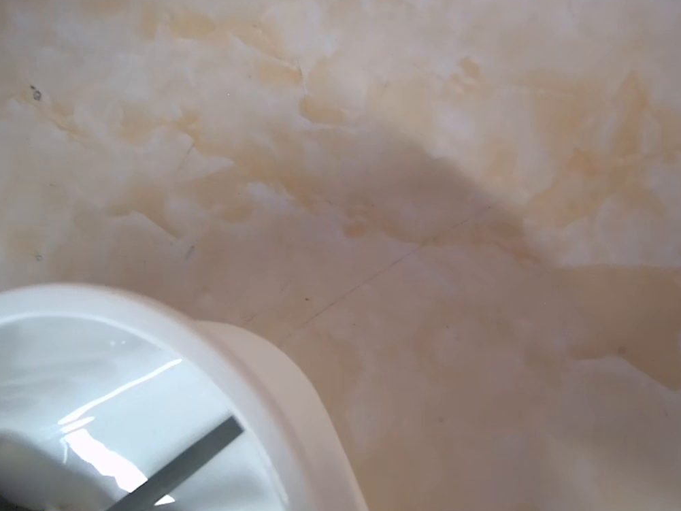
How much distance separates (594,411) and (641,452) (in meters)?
0.02

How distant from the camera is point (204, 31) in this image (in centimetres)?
15.4

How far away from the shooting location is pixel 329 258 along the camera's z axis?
140mm

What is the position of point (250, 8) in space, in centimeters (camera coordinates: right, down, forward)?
(-2.8, -7.2, 15.2)

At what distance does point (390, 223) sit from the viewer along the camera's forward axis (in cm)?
13.8

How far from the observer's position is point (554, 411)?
0.409ft

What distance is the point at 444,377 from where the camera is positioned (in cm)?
13.1

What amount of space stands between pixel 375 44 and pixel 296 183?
45 millimetres

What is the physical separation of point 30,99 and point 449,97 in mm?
142

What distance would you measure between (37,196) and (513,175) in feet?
0.52

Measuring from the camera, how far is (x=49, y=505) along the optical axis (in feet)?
0.48

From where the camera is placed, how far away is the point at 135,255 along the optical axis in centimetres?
15.2

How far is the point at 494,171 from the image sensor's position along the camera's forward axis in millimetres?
134

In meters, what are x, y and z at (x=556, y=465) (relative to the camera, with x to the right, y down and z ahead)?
(0.061, 0.055, 0.123)

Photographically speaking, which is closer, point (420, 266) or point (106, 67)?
point (420, 266)

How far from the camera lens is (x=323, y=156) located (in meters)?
0.14

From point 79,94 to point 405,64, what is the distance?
110mm

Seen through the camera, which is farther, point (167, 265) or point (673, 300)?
point (167, 265)

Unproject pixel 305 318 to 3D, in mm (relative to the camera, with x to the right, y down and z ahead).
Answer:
(-11, 18, 140)

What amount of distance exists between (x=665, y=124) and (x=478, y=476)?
10.5cm
